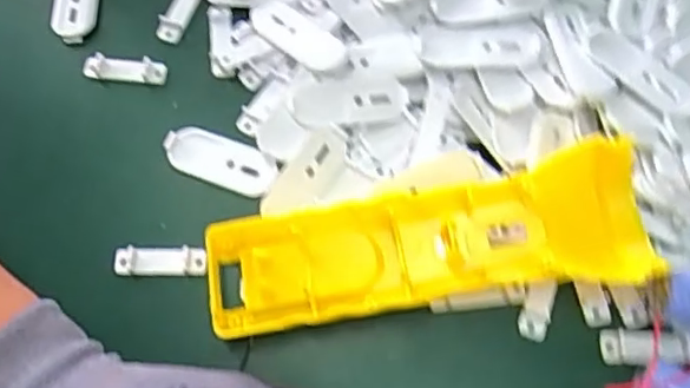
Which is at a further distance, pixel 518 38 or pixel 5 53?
pixel 5 53

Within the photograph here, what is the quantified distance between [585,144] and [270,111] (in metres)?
0.127

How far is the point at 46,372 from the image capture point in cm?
22.6

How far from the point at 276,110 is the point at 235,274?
0.070 m

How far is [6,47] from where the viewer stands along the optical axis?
1.064ft

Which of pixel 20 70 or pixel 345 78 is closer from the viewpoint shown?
pixel 345 78

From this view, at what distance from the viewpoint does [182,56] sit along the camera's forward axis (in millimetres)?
318

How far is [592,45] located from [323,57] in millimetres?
109

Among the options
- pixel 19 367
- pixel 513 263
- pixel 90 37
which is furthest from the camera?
pixel 90 37

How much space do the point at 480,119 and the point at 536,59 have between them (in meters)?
0.034

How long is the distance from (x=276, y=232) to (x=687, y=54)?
0.173 metres

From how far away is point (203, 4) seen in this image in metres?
0.321

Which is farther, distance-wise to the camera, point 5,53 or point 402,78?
point 5,53

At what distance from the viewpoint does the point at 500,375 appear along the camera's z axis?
263mm

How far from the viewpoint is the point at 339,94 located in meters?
0.287

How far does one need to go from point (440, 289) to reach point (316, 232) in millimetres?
51

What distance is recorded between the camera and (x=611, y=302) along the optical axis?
0.855ft

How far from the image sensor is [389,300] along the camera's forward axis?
25.1 cm

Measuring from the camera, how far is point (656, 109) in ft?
0.875

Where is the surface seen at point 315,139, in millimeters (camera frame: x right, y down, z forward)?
(-12, -22, 286)

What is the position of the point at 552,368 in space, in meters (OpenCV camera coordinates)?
(0.077, 0.065, 0.260)

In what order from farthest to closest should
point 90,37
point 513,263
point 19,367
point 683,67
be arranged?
point 90,37 > point 683,67 > point 513,263 > point 19,367

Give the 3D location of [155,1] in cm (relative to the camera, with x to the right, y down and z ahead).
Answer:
(-8.9, -9.0, 32.2)
